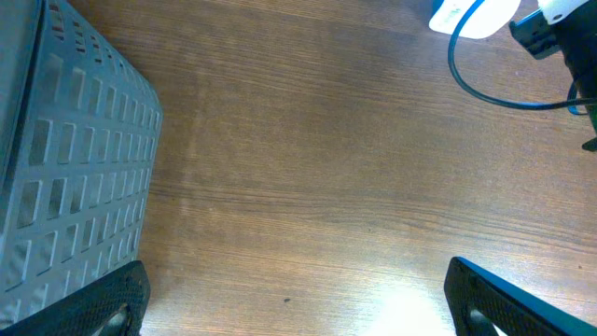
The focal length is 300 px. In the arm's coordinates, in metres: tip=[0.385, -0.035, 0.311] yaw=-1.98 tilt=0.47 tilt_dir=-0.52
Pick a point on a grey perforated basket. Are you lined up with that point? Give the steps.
Grey perforated basket: pixel (84, 146)
Spot straight below the gripper: (287, 195)
Gap right in the image ~ -0.152 m
Gap up in the image ~ 0.051 m
Image right, in the arm's axes = (cos(yaw), sin(yaw)) = (cos(-1.98), sin(-1.98)) = (-0.398, -0.917)
Image up, in the arm's axes = (-sin(yaw), cos(yaw)) = (0.917, -0.398)
Move = gap right * image right + gap up * image up = -0.152 * (-0.398, -0.917) + 0.051 * (0.917, -0.398) = (0.107, 0.119) m
Goal = tip + move = (0.385, -0.035) + (0.107, 0.119) = (0.492, 0.084) m
Length of the move = sqrt(0.107**2 + 0.119**2) = 0.160 m
Lined up (within 0.02 m)? 0.160 >= 0.02, so no
